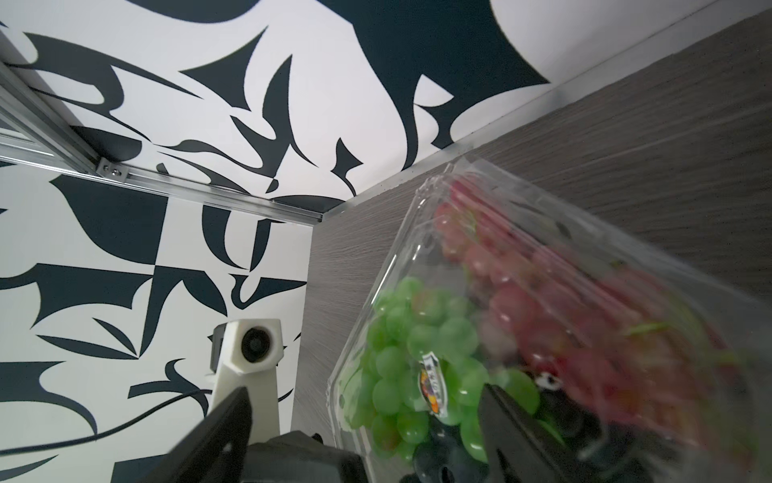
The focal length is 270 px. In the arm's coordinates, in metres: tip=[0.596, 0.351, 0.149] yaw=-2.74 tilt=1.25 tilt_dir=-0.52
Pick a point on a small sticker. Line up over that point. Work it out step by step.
Small sticker: pixel (432, 388)
Where the gripper would land: (465, 392)
Error right in the image ≈ -0.018 m
Error up in the image ≈ 0.000 m
Image right, in the arm's axes = (cos(yaw), sin(yaw)) = (cos(-2.74), sin(-2.74)) = (-0.920, -0.391)
Image up, in the arm's axes = (-sin(yaw), cos(yaw)) = (0.391, -0.920)
Move = error right · image right + error up · image up = -0.018 · (-0.920, -0.391) + 0.000 · (0.391, -0.920) = (0.017, 0.007) m
Target = tip + move = (0.596, 0.351) + (0.017, 0.007) = (0.613, 0.358) m
Distance to move = √(0.017² + 0.007²) = 0.018 m
Lined up to begin with (within 0.02 m)? 0.018 < 0.02, so yes
